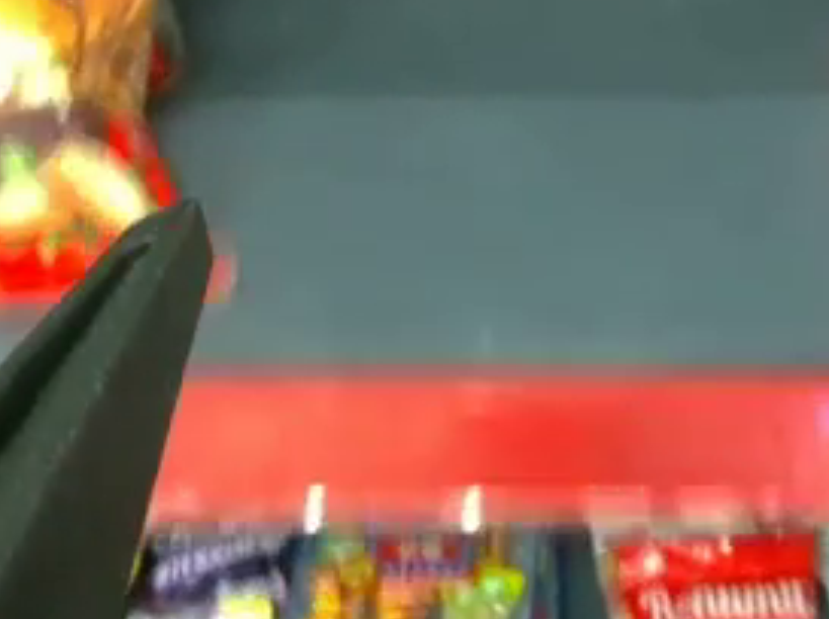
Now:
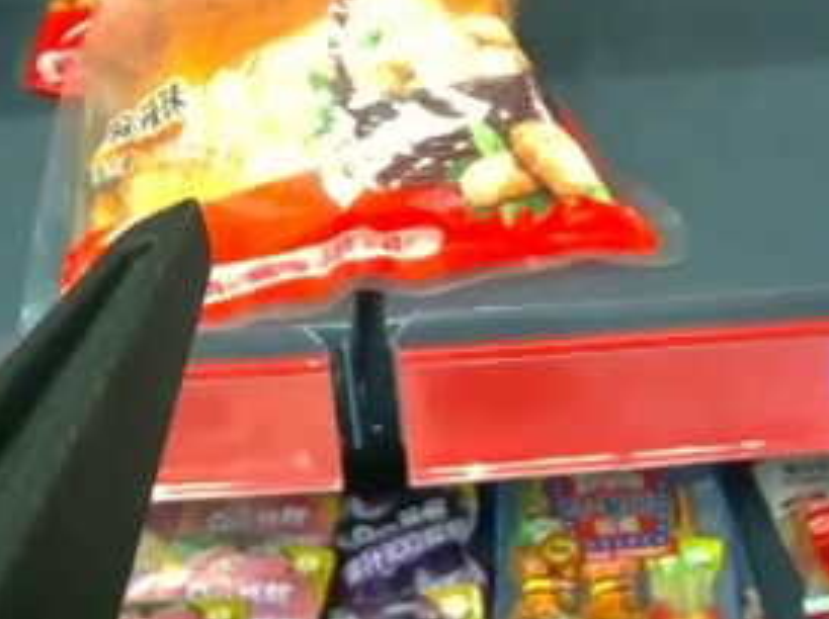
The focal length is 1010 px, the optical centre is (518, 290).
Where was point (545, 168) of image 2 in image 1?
[80, 200]
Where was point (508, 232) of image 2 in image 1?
[46, 264]
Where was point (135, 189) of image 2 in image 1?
out of view
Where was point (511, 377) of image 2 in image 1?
hidden
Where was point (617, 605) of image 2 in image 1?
out of view
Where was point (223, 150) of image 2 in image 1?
out of view
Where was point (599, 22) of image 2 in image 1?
[311, 42]
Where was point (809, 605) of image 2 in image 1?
out of view
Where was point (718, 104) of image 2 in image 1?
[376, 136]
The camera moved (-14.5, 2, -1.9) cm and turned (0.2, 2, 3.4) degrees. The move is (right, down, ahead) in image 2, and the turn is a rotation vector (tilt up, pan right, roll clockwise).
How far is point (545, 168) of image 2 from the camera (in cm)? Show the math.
Same point in image 1: (80, 200)
Lens distortion: small
Without the rotation = (80, 200) rotated by (-0.2, -2, -3.4) degrees = (33, 230)
Shift in x = 33 - 545 = -512 px
Pixels from centre = 33 - 518 = -485 px
Depth = (focal length * move right - pixels from centre * move ahead) / shift = (1010 * (-14.5) - (-485) * (-1.9)) / (-512) = (-14645 - 921.5) / (-512) = -15566.5 / (-512) = 30.4 cm
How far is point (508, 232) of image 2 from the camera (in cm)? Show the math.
Same point in image 1: (46, 264)
Lens distortion: small
Without the rotation = (46, 264) rotated by (-0.2, -2, -3.4) degrees = (2, 297)
Shift in x = 2 - 508 = -506 px
Pixels from centre = 2 - 518 = -516 px
Depth = (focal length * move right - pixels from centre * move ahead) / shift = (1010 * (-14.5) - (-516) * (-1.9)) / (-506) = (-14645 - 980.4) / (-506) = -15625.4 / (-506) = 30.9 cm
